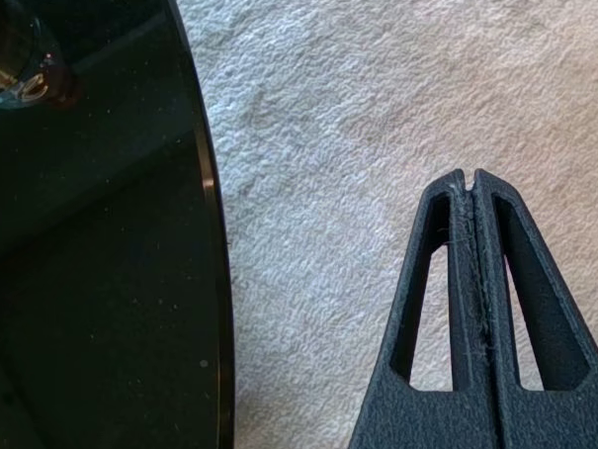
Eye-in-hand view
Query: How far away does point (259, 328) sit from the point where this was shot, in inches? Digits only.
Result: 26.9
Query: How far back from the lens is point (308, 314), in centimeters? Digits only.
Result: 67.7
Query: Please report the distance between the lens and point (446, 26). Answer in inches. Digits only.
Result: 27.0
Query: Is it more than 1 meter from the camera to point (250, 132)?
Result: No
